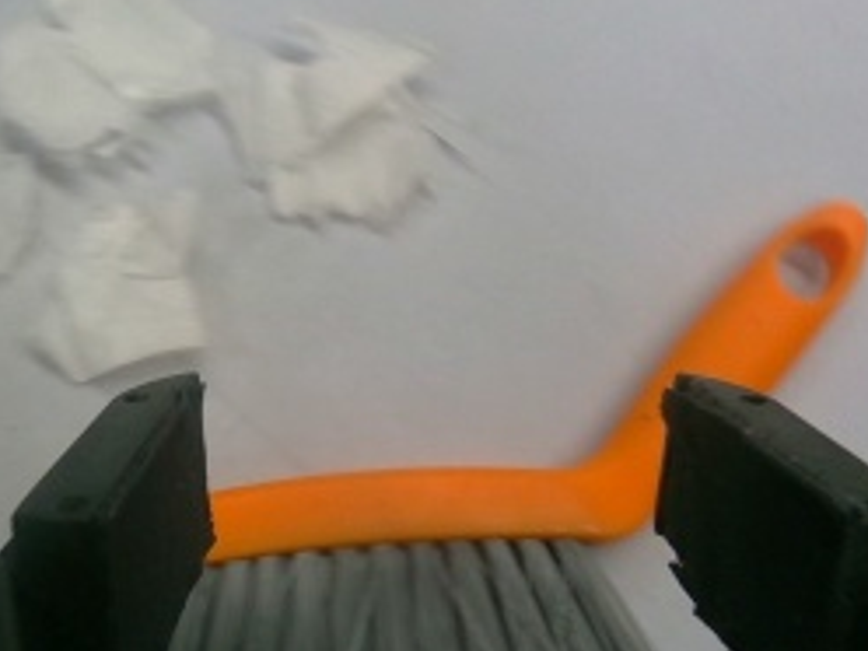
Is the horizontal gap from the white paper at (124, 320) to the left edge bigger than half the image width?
No
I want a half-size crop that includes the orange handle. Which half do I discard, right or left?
Left
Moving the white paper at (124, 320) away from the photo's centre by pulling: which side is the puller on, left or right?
Left
